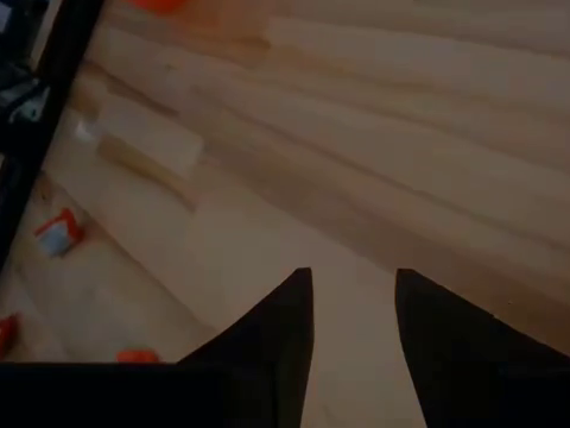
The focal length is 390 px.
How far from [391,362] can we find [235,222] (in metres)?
0.160

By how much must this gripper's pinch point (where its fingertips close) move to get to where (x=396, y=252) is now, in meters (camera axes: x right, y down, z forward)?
(0.046, 0.004, 0.120)

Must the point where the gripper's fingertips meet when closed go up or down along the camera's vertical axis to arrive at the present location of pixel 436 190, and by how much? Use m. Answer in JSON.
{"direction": "up", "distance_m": 0.033}

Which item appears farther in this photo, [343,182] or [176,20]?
[176,20]

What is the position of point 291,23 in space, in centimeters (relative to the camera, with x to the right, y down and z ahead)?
(0.6, -15.5, 31.5)

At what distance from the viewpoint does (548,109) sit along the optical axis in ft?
0.623

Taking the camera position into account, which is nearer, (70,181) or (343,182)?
(343,182)

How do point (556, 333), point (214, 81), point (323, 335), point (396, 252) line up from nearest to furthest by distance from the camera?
point (556, 333) < point (396, 252) < point (323, 335) < point (214, 81)

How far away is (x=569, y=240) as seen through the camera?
0.573 feet

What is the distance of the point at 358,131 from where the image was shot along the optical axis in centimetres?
25.9

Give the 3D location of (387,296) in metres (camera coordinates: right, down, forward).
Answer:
(0.062, 0.050, 0.226)

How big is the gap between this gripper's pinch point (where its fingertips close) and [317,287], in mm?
153

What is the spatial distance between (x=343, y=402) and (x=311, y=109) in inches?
7.89

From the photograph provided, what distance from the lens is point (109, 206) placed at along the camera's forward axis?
43.2 centimetres

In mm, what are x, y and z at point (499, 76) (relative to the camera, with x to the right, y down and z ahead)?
(122, -78, 208)

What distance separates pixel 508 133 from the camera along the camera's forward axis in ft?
0.655

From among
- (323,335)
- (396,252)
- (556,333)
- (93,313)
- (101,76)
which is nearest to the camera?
(556,333)

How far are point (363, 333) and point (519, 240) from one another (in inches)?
4.07

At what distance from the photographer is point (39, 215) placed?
1.753 ft

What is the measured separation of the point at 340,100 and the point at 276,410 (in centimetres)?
24.6

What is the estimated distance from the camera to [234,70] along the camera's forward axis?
1.139 feet

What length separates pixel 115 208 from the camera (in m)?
0.424

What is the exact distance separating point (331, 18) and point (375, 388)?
0.854ft

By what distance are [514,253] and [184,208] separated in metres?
0.267

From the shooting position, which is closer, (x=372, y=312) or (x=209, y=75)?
(x=372, y=312)

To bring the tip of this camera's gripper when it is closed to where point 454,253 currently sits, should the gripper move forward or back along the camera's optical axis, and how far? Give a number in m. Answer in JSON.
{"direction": "forward", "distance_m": 0.099}

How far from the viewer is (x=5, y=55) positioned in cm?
60.9
